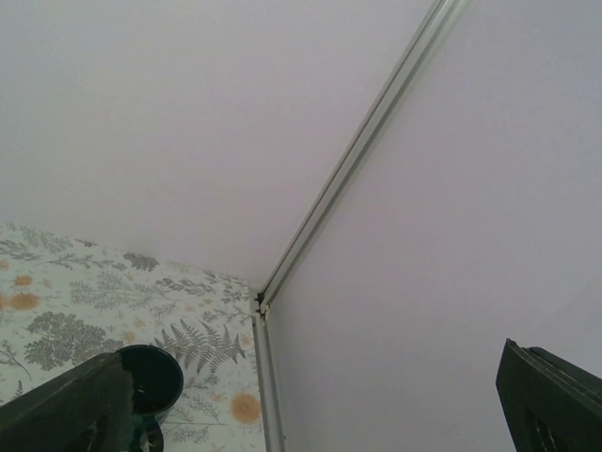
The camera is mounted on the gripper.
How far back from the lens is the metal corner post @ (356, 160)? In centimetres, please. Use a full sentence. From the viewpoint of this photo, the metal corner post @ (356, 160) is 64.2 cm away.
Which of the dark green cup @ (150, 378) or the spot at (320, 111) is the shorter distance from the camera? Use a full sentence. Of the dark green cup @ (150, 378) and the spot at (320, 111), the one in front from the camera's view is the dark green cup @ (150, 378).
Check whether the distance from the camera to the spot at (124, 108) is below 120 cm. Reply YES or NO. YES
is the spot at (561, 133) behind the spot at (115, 169) depth-wise
Reply YES or NO. NO
